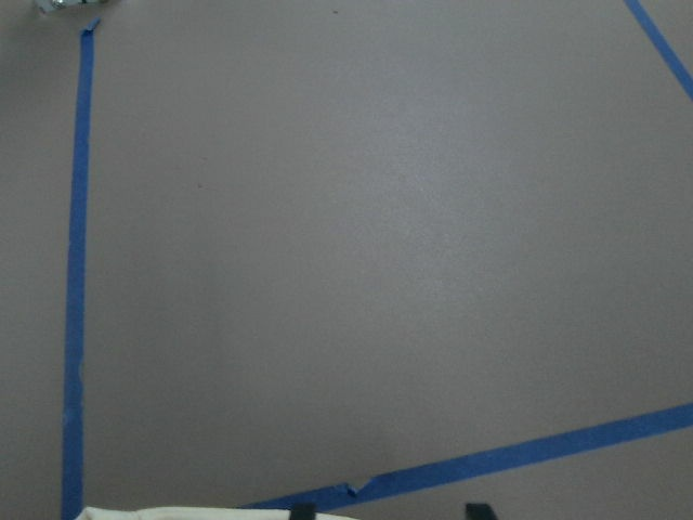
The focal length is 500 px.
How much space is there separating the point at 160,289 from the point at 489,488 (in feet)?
0.65

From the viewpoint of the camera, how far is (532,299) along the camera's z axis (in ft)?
0.88

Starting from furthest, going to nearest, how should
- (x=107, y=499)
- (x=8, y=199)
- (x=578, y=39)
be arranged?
(x=578, y=39), (x=8, y=199), (x=107, y=499)

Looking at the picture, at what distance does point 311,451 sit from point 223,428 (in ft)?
0.15

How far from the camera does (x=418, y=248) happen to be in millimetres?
283

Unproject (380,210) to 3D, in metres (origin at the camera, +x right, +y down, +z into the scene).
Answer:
(0.019, -0.028, 0.296)

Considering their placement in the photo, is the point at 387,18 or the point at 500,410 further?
the point at 387,18

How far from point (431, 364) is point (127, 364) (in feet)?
0.52

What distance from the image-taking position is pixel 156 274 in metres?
0.28

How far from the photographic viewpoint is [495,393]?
0.807 ft

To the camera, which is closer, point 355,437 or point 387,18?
point 355,437

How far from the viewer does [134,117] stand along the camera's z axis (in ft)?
1.11

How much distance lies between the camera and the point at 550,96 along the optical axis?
0.33 m

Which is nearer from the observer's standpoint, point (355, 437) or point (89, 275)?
point (355, 437)

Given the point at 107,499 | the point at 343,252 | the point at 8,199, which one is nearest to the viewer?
the point at 107,499

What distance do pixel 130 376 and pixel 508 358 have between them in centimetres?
19.3

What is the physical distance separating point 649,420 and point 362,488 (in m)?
0.14

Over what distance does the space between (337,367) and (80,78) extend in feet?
0.92

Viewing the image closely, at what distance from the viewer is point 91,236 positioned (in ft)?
0.97

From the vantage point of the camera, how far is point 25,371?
0.26m

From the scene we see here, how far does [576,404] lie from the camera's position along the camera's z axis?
0.24 meters

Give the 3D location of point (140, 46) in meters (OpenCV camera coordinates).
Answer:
(-0.153, -0.156, 0.368)

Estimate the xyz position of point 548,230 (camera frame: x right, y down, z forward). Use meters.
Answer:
(0.114, -0.016, 0.285)
